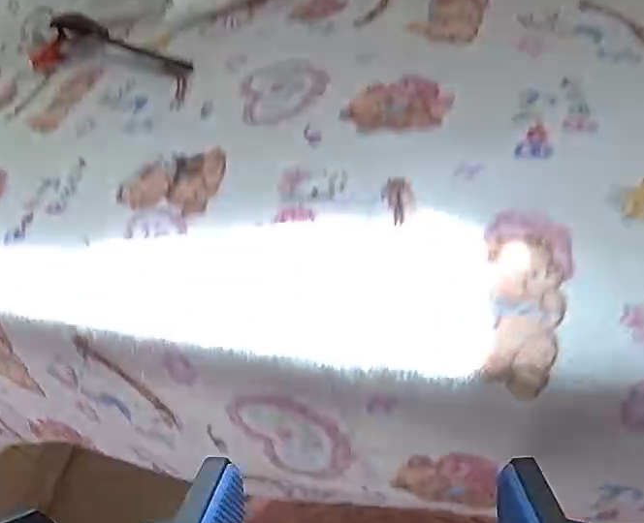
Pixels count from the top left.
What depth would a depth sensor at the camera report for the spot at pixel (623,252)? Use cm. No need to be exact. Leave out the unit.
12
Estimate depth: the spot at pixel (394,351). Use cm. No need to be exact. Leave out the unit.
12
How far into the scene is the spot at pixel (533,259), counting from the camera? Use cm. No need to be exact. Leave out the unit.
13
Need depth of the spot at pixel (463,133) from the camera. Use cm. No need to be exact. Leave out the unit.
16
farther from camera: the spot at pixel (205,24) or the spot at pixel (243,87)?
spot at pixel (205,24)
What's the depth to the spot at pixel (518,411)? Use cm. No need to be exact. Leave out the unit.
12
